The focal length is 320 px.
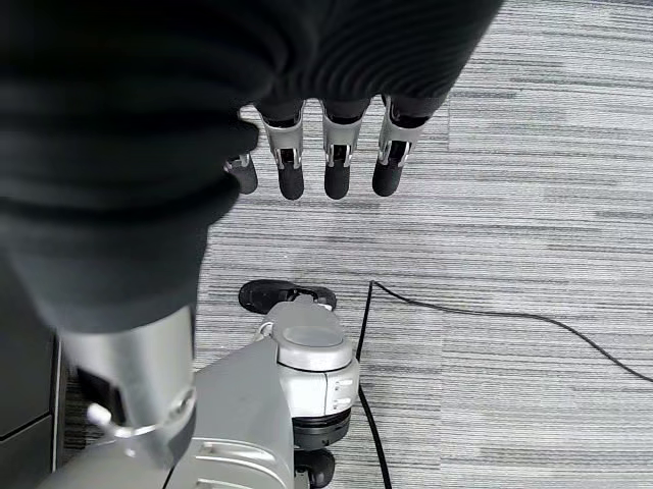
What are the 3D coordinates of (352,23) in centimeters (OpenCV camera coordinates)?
(0.8, -4.8, 6.5)

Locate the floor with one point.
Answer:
[531,203]

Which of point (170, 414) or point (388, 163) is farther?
point (388, 163)

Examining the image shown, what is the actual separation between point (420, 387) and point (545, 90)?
2.061ft

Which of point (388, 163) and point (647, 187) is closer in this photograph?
point (388, 163)

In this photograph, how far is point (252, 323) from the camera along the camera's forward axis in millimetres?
617

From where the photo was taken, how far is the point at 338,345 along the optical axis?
31.3 centimetres

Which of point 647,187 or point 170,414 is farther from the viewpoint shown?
point 647,187

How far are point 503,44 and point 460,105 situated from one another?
0.500 feet

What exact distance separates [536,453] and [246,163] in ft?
2.465

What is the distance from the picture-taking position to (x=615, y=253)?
61.2 centimetres

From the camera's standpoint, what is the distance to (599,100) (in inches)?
24.64

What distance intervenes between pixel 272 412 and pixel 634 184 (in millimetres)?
804

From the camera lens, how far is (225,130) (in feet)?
0.211

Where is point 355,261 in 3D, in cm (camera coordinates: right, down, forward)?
(8.8, 0.2, 62.0)

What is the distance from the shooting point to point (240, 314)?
0.622 meters

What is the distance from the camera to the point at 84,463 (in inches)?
5.93

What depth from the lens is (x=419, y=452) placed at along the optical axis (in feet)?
1.969
